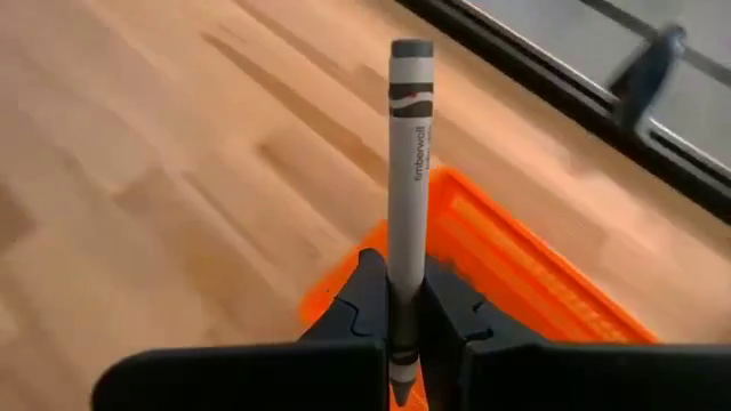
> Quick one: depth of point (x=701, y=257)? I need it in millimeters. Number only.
247
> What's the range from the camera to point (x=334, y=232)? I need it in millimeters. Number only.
251
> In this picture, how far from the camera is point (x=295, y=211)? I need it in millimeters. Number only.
256
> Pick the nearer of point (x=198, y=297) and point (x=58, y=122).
point (x=198, y=297)
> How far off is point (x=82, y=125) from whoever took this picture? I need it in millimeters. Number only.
276
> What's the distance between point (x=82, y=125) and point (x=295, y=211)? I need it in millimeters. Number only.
180
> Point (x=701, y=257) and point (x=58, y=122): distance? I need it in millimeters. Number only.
472
